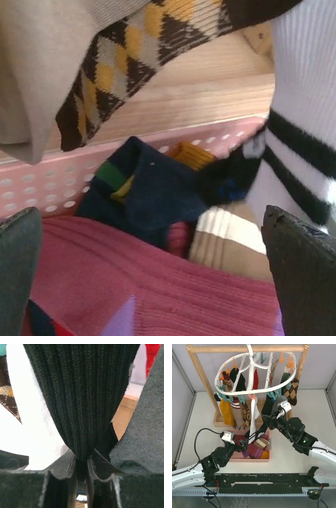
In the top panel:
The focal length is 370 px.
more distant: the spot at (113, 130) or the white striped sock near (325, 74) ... The spot at (113, 130)
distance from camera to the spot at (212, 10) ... 14.7 centimetres
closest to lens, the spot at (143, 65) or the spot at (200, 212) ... The spot at (143, 65)
